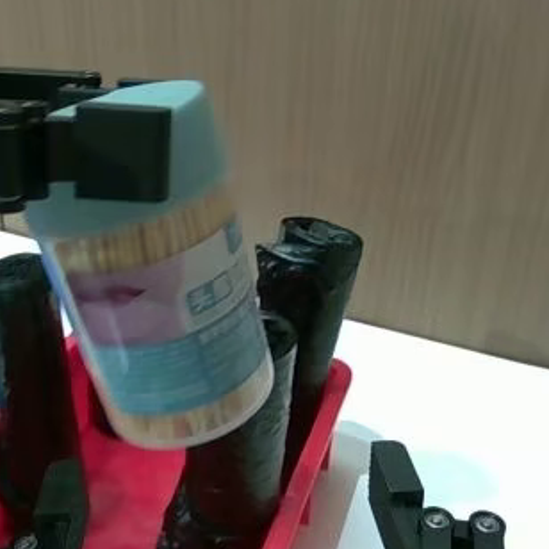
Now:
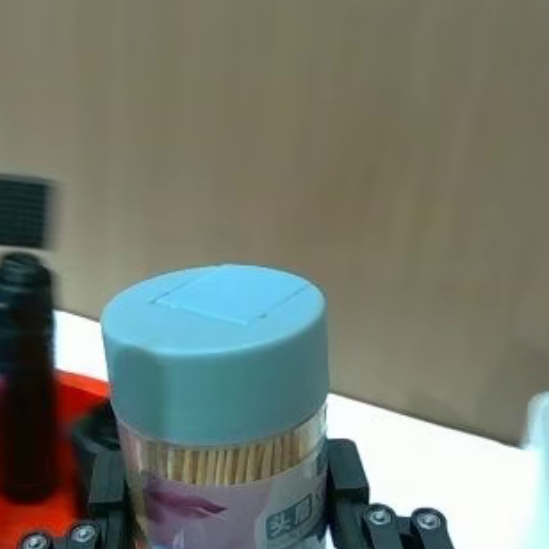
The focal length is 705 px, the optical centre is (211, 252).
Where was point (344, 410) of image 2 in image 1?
[423, 350]
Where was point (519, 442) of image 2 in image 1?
out of view
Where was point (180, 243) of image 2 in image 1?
[255, 191]
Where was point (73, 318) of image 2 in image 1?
hidden
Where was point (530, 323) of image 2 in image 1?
out of view
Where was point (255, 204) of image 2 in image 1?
[329, 148]
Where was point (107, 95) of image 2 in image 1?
[179, 49]
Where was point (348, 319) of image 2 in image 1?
[425, 259]
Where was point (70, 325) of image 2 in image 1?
hidden
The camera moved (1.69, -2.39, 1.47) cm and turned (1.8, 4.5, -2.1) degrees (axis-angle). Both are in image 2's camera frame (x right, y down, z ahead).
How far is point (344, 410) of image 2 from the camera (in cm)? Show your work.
Same point in image 1: (423, 350)
Lens distortion: small
With the camera's turn undone = (423, 350) rotated by (-1.8, -4.5, 2.1) degrees = (361, 377)
Shift in y = 377 − 410 = -33 px
Pixels from centre = 377 − 252 = 125 px
Depth = (focal length × move down − pixels from centre × move ahead) / shift = (705 × (-2.39) − 125 × 1.47) / (-33) = (-1684.95 − 183.75) / (-33) = -1868.7 / (-33) = 56.6 cm
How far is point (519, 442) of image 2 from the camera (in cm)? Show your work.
Same point in image 1: out of view, so can't triangulate
Depth by eye ≈ 53.0 cm
